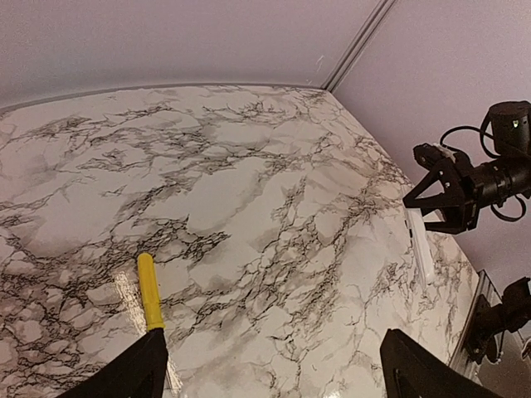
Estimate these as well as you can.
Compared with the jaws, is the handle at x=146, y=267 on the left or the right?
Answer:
Should be left.
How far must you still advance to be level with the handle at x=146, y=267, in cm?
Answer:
Around 14.8 centimeters to go.
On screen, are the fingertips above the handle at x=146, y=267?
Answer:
No.
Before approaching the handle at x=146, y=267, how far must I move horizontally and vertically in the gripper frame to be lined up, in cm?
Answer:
Go 12.8 centimeters left and 7.8 centimeters down.
